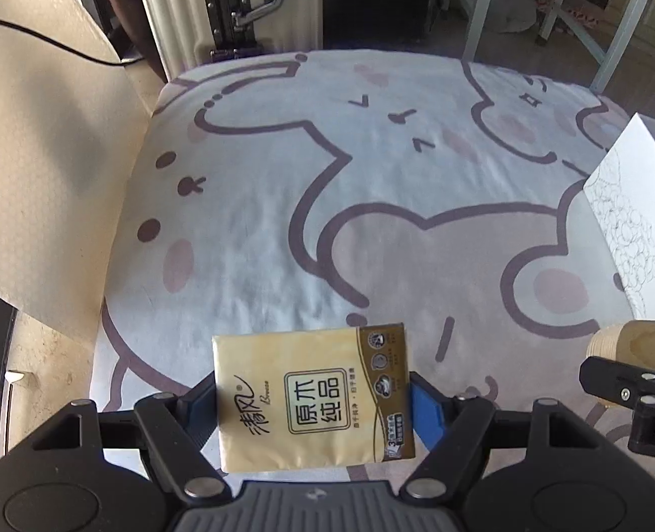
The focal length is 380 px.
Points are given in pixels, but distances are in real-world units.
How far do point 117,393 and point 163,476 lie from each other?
224 millimetres

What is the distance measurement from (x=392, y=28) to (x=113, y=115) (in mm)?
649

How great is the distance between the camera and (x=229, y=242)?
295 mm

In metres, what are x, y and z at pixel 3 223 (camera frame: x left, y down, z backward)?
(0.231, -0.036, -0.194)

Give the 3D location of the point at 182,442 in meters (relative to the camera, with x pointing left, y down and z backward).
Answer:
(0.032, 0.039, -0.072)

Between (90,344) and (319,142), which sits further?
(319,142)

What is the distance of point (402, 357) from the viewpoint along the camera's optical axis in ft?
0.425

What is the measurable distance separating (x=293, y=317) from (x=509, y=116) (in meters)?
0.347

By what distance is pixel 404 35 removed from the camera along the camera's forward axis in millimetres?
732

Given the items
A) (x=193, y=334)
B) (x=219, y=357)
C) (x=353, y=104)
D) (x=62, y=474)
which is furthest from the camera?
(x=353, y=104)

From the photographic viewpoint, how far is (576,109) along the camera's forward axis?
41.7cm

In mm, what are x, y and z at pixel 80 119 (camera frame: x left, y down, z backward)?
(232, -145, -283)

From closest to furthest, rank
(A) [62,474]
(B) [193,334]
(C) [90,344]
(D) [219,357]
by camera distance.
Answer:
(A) [62,474] → (D) [219,357] → (B) [193,334] → (C) [90,344]

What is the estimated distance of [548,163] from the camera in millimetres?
351

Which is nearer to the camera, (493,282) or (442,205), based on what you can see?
(493,282)

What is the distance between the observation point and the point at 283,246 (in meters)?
0.292

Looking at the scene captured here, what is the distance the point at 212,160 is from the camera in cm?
34.1

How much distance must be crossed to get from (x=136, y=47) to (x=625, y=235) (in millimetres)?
650

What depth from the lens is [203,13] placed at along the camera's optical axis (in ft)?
1.232

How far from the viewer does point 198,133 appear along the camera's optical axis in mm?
360

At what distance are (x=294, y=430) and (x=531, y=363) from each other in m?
0.209

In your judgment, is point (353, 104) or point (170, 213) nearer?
point (170, 213)

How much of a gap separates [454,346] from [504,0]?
41.01 inches
